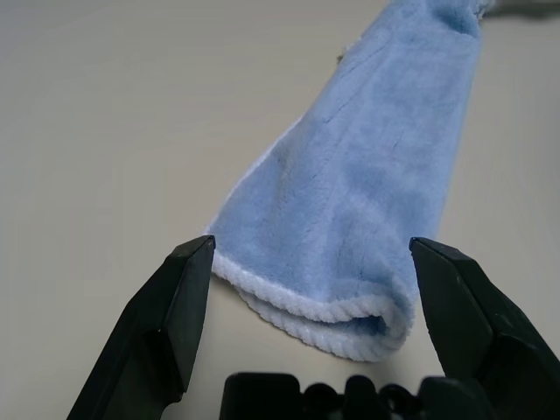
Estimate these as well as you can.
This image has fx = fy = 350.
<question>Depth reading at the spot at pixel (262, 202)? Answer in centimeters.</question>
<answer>16.4 cm</answer>
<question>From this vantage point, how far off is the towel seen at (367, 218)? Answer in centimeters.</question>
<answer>15.7 cm</answer>
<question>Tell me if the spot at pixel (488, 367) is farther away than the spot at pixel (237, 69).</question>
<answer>No</answer>
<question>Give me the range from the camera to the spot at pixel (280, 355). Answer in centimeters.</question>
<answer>14.0 cm</answer>
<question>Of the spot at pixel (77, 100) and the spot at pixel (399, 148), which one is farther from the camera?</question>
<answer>The spot at pixel (77, 100)</answer>
